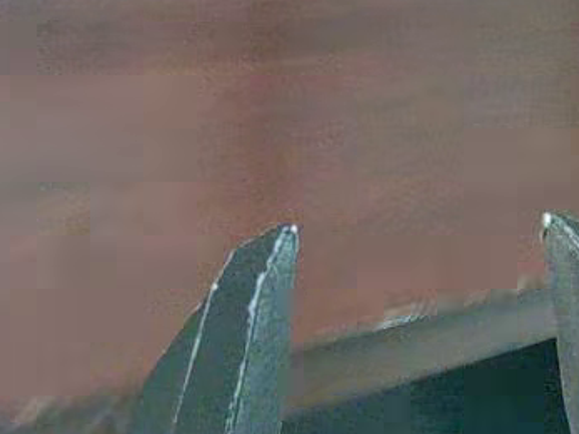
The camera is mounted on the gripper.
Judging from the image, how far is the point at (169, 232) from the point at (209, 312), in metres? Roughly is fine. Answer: 0.18 metres
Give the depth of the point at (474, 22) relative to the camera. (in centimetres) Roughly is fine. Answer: 39 centimetres
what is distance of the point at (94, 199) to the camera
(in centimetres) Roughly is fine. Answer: 28 centimetres
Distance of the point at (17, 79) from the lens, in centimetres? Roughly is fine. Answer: 34 centimetres
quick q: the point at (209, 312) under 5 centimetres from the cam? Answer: No
